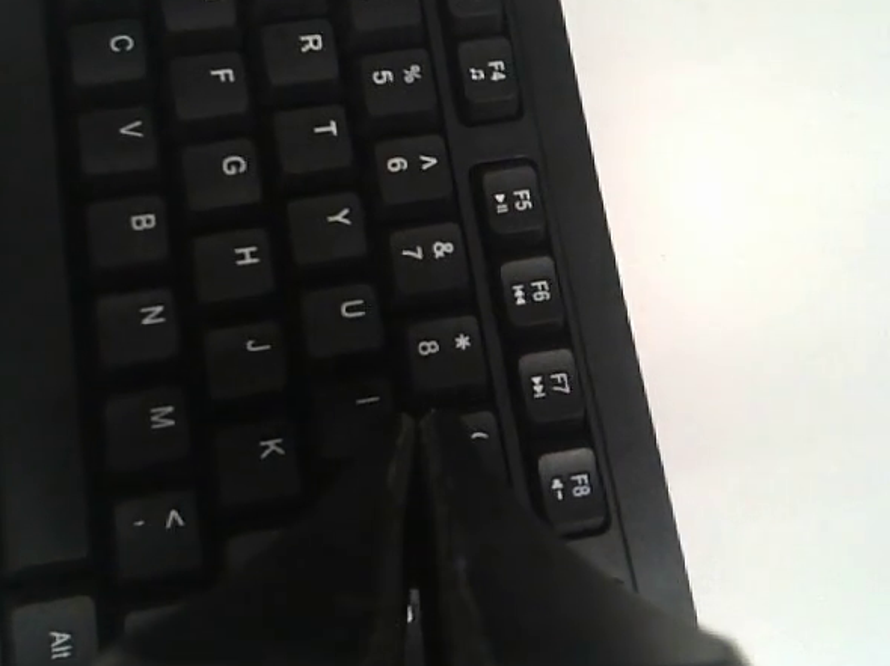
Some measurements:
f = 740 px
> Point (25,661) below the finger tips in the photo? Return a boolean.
True
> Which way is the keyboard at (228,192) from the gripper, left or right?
left
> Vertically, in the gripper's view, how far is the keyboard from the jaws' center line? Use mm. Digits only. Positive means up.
+42
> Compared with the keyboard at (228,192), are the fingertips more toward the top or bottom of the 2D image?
Bottom
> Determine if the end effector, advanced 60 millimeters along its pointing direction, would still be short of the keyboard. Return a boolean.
False
